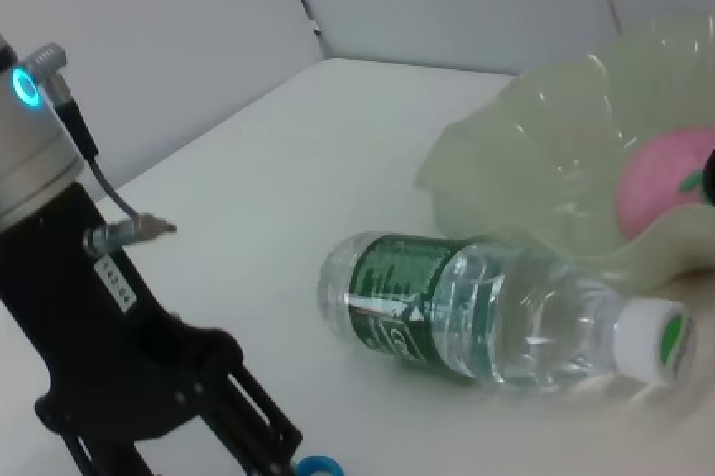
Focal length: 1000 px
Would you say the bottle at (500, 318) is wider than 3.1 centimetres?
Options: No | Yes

Yes

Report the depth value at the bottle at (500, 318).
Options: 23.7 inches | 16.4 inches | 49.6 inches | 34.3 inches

16.4 inches

